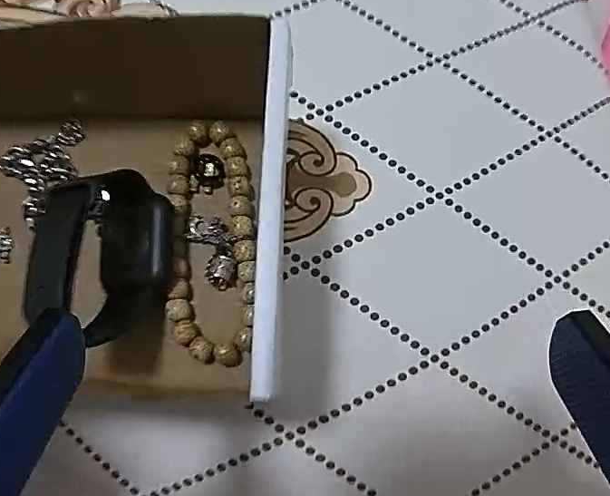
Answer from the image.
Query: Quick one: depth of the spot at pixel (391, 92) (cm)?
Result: about 24.5cm
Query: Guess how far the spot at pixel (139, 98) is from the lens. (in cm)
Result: about 22.0cm
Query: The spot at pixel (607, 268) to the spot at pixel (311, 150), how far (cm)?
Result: about 14.4cm
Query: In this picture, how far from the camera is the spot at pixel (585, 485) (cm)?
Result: about 20.2cm
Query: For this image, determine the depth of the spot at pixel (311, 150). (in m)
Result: about 0.237m
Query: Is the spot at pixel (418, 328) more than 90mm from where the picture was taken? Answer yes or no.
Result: yes
